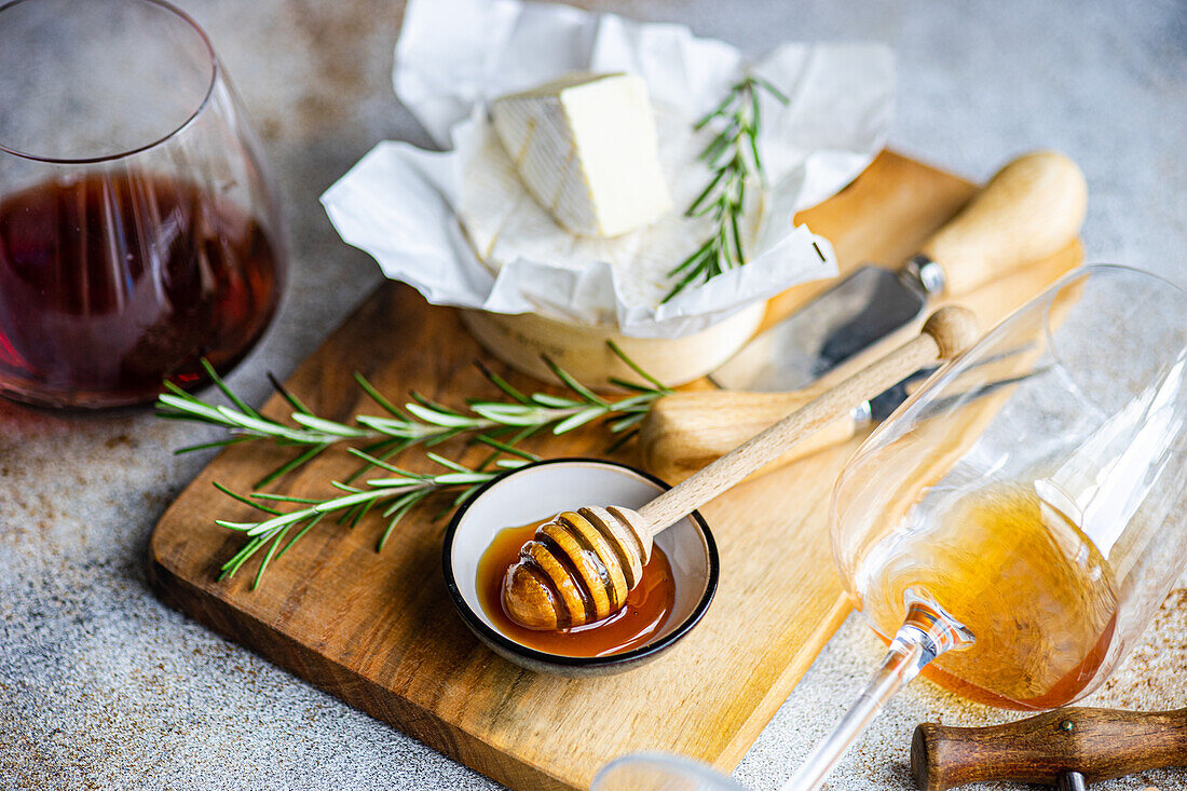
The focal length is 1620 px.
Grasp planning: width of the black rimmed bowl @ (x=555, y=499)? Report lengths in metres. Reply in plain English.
A gripper closing on the black rimmed bowl @ (x=555, y=499) needs an opening of about 0.083 metres.
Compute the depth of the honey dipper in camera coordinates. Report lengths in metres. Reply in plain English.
The z-distance from the camera to the honey dipper is 0.465 metres.
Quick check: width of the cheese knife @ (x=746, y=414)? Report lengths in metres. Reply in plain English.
The cheese knife @ (x=746, y=414) measures 0.025 metres across.
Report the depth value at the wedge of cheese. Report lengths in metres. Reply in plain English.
The scene depth at the wedge of cheese is 0.549 metres.
